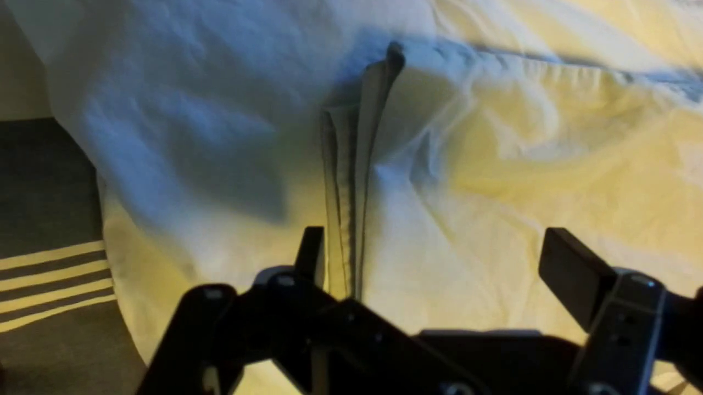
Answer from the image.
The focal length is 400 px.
From the camera, how far is point x=532, y=254?
[a] 0.404m
[b] 0.249m
Answer: [b]
How far is point x=82, y=243 located from the cloth at x=494, y=219?
[a] 0.424m
[b] 0.834m
[c] 1.643m
[d] 0.215m
Answer: [d]
Looking at this photo, what's the depth of the cloth at x=494, y=219?
[a] 0.230m
[b] 0.400m
Answer: [a]
Point x=230, y=117 — depth?
[a] 0.092m
[b] 0.534m
[c] 0.297m
[d] 0.165m
Answer: [d]
What depth does the camera see point x=50, y=91 at?
[a] 0.085m
[b] 0.153m
Answer: [b]
Can you tell if point x=508, y=227 is closer to the camera than point x=12, y=210?
[a] No
[b] Yes
Answer: [a]
Depth reading at point x=577, y=97?
[a] 0.104m
[b] 0.221m
Answer: [b]
